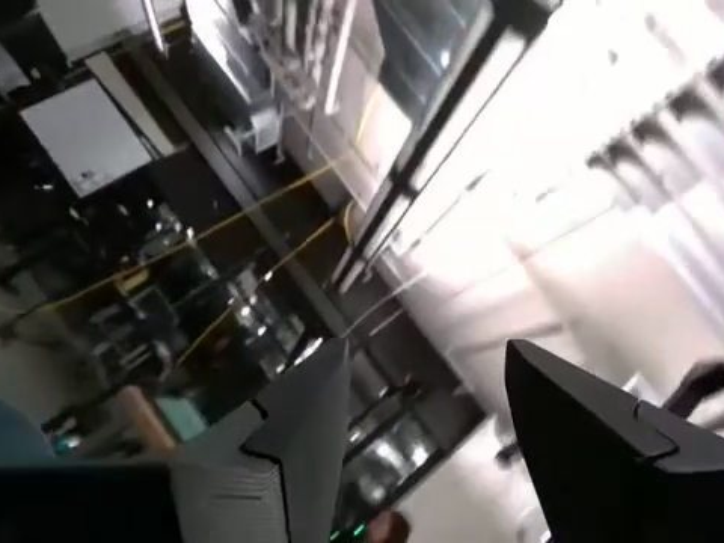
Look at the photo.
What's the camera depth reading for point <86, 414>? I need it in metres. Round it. 2.5
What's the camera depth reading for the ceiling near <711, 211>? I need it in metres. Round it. 2.1
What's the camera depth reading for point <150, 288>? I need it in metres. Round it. 4.2
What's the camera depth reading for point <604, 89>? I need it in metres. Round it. 2.1
